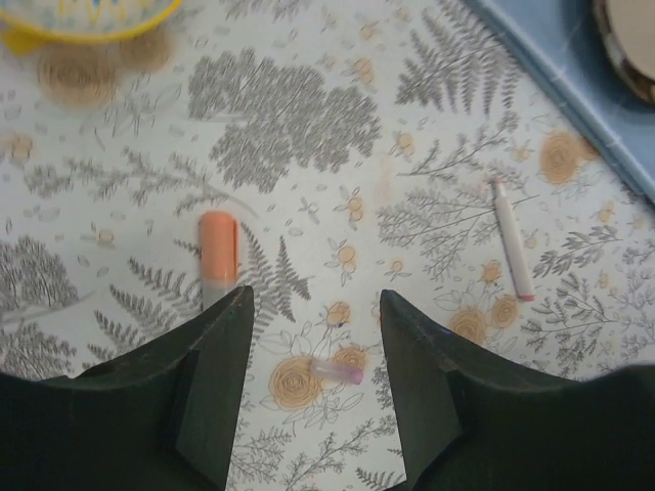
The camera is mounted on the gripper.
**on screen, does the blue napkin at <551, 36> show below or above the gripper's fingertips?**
Above

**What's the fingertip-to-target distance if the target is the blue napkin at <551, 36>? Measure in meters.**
Around 0.319 meters

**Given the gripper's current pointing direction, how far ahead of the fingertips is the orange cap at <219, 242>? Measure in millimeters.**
Around 75 millimeters

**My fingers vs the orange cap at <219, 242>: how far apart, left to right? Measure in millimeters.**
Left by 59 millimeters

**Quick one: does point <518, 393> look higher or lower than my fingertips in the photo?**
Lower

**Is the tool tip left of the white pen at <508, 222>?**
Yes

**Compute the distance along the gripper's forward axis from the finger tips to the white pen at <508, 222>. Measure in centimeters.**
Around 14.3 centimeters

